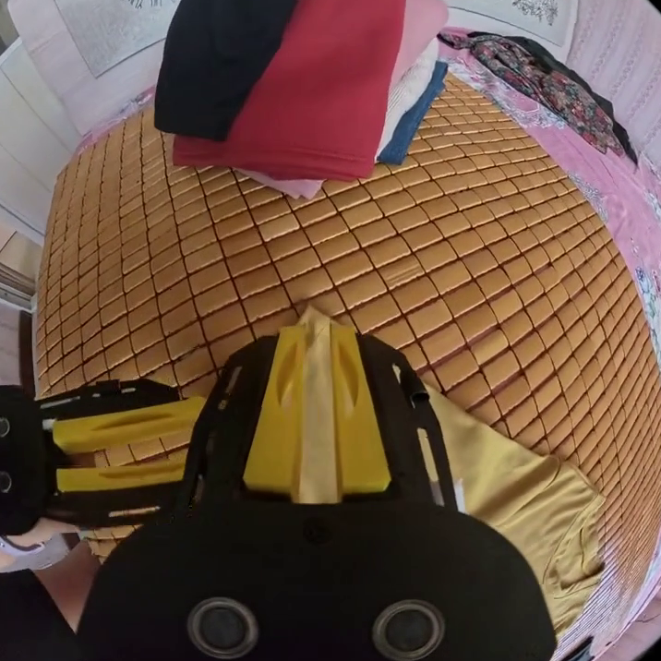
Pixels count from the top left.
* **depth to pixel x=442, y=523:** 4.5 centimeters
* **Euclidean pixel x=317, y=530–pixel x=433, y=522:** 2.6 centimeters
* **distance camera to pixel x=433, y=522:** 4.5 centimeters
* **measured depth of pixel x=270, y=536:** 4.3 centimeters
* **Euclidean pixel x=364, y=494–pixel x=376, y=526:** 1.3 centimeters
